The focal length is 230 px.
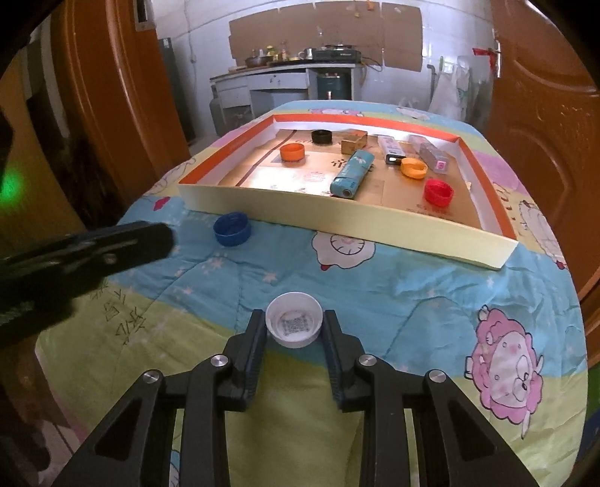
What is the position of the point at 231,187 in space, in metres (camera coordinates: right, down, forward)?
(-0.052, -0.055, 0.175)

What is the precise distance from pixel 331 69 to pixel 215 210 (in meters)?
1.681

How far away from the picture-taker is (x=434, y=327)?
0.375 feet

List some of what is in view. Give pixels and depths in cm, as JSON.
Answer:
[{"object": "black cap", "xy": [321, 137], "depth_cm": 28.7}, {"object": "white round plastic bottle cap", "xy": [294, 324], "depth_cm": 12.2}, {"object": "red cap", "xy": [438, 192], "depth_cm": 19.0}, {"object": "teal tube-shaped pack", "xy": [353, 172], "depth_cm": 20.6}]

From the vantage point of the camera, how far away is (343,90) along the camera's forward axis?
1.347m

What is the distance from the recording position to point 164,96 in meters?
0.239

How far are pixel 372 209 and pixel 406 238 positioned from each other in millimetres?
33

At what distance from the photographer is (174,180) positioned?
0.892ft

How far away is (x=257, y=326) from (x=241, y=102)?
2.029 m

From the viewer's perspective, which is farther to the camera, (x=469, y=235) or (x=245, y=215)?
(x=245, y=215)

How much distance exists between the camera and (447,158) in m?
0.211

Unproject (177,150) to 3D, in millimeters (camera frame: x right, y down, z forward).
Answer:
(-186, -166, 302)

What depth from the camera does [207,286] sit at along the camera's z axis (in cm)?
15.6

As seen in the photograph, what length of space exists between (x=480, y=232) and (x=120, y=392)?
26.3 cm

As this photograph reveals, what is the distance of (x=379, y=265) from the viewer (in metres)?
0.151

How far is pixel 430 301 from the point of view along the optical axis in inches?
4.96

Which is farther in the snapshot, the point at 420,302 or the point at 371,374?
the point at 420,302

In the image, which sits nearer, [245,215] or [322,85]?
[245,215]
